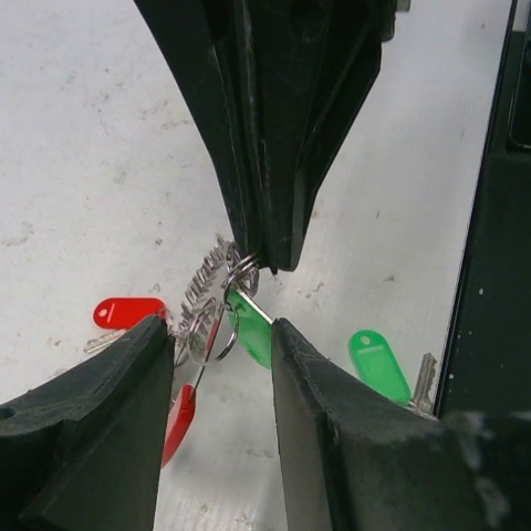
Suppose the glossy red tag seen at (121, 312) stays put and the green key seen at (368, 347) is blown toward it. Would the green key seen at (368, 347) drift to the right in the photo?
No
If motion from the green key seen at (368, 347)'s position to the glossy red tag seen at (121, 312)'s position continued one more equal step, would it end up to the right or left of the glossy red tag seen at (121, 312)?
Left
